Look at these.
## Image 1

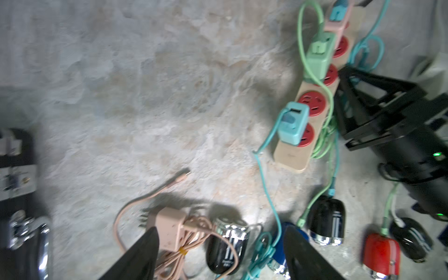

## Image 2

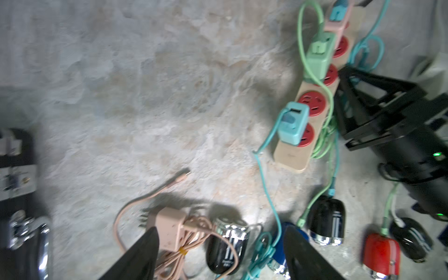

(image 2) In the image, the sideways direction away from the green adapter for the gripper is left.
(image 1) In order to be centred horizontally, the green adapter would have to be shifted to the left.
